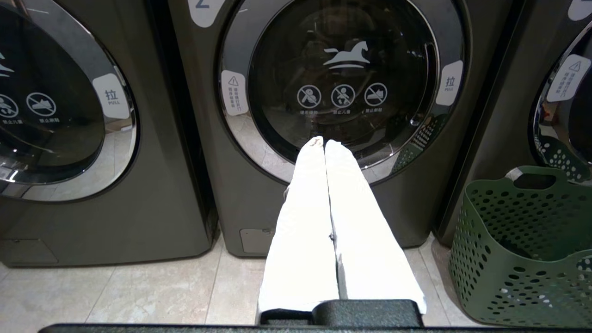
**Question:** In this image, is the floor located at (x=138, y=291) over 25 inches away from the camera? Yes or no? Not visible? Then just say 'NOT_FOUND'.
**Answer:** yes

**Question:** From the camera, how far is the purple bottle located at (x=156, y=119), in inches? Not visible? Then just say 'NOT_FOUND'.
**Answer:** NOT_FOUND

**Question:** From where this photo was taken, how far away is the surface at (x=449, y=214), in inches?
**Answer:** 36.7 inches

